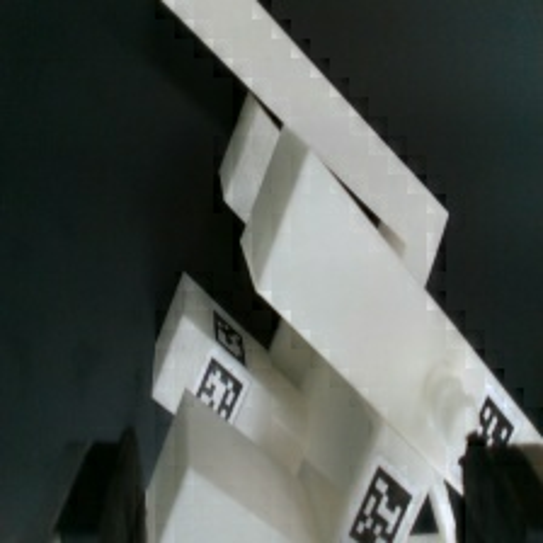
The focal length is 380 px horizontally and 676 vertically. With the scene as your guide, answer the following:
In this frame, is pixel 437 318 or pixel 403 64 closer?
pixel 437 318

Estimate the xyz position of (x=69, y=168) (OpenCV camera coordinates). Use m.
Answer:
(-0.103, -0.028, 0.192)

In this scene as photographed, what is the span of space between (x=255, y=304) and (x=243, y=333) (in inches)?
0.49

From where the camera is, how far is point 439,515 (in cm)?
17.5

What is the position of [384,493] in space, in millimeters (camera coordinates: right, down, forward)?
(43, 50, 151)

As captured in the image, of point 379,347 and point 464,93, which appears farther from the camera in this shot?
point 464,93

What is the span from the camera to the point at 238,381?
0.669 ft

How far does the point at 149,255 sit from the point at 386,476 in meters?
0.137

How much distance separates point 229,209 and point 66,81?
0.087 meters

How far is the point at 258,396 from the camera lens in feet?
0.683

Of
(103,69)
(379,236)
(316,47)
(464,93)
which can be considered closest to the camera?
(379,236)

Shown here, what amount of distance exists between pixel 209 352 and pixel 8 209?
10.6 centimetres

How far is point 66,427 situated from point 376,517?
17.1 cm

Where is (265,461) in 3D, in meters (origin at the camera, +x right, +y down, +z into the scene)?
(-0.004, 0.046, 0.162)

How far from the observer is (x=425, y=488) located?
15.7cm

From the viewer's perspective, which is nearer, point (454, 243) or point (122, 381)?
point (122, 381)

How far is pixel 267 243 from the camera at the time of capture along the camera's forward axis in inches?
4.76

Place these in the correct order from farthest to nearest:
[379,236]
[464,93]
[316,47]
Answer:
[464,93]
[316,47]
[379,236]

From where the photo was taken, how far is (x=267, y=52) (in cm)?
17.7

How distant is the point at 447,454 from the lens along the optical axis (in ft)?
0.509

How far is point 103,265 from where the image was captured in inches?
8.07

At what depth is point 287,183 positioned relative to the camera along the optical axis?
0.398 ft

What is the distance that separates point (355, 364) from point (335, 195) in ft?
0.120
